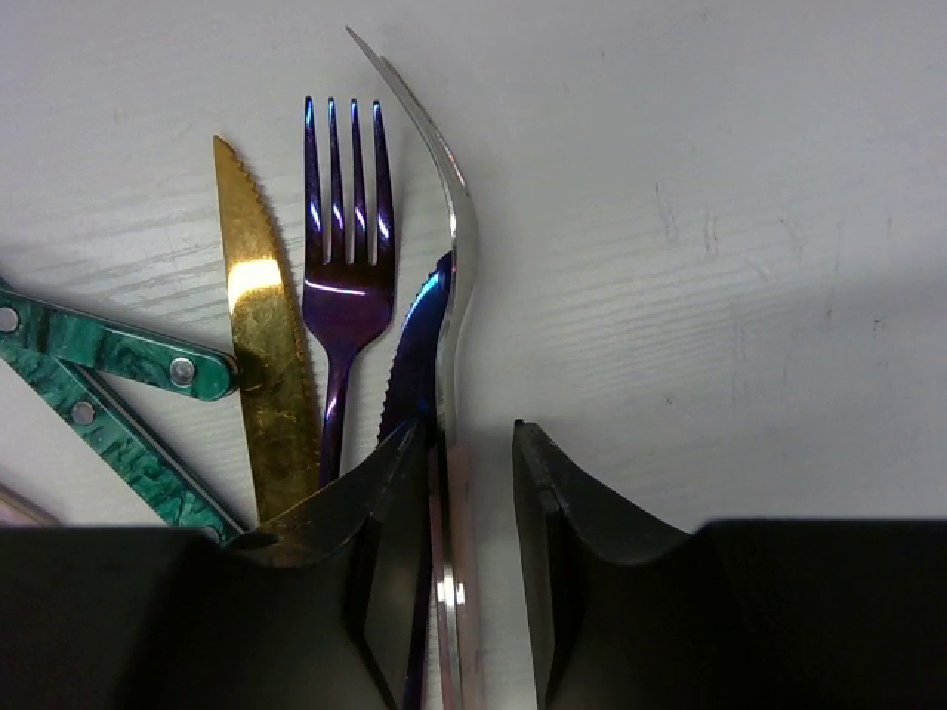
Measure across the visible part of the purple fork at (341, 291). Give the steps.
Actual size ~ 2.3 cm
Endpoints: (304, 291), (394, 292)
Size in pixels = sqrt((394 - 304)**2 + (292 - 291)**2) = 90 px
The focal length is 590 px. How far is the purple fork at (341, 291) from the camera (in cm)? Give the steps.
Distance = focal length * actual size / size in pixels = 590 * 2.3 / 90 = 15.1 cm
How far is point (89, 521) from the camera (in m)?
0.159
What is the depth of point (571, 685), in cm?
6.9
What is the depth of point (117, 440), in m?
0.150
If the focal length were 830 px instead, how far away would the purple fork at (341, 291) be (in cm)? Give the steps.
Distance = focal length * actual size / size in pixels = 830 * 2.3 / 90 = 21.2 cm
